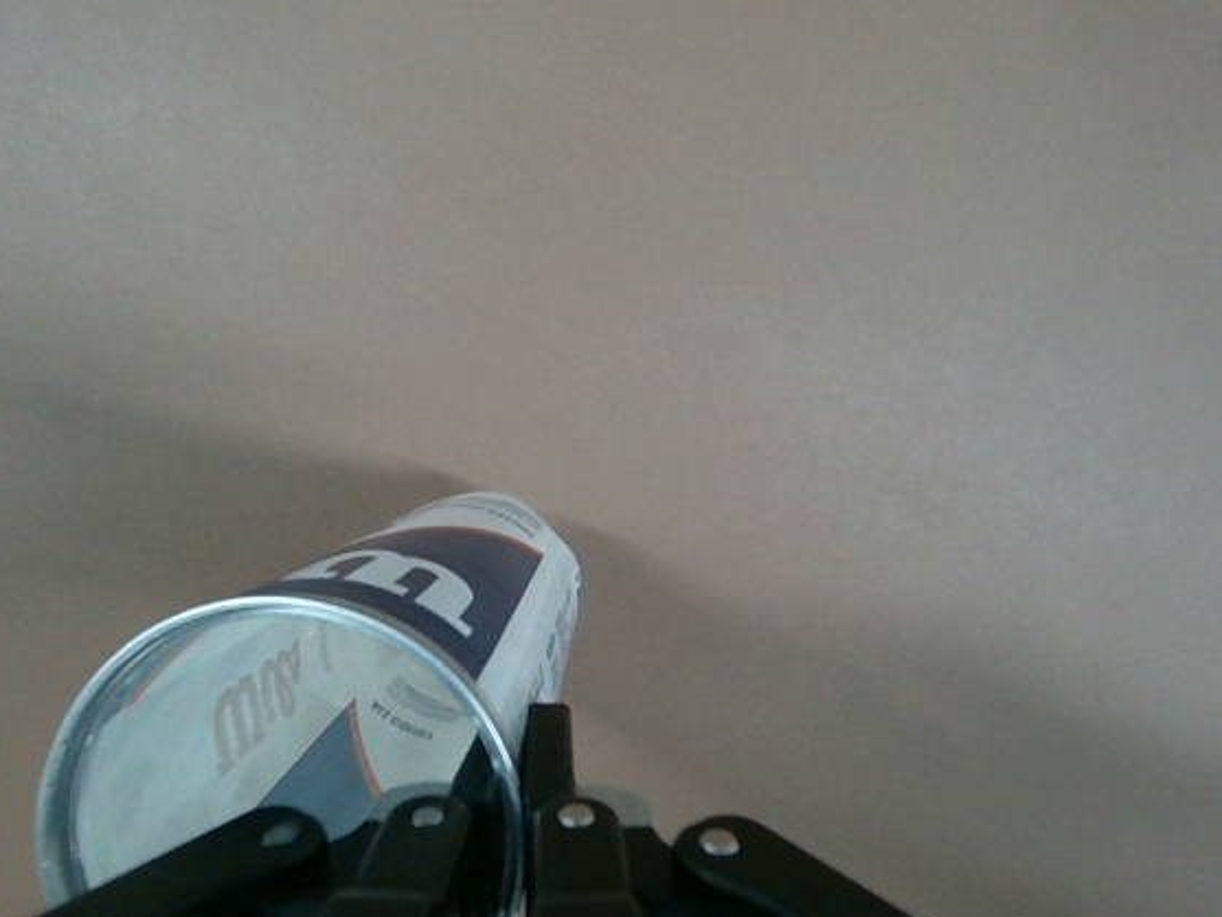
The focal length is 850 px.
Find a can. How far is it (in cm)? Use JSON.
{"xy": [369, 681], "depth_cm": 20.7}
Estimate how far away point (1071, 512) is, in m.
0.38
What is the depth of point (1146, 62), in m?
0.37
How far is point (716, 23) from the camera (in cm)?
35.8
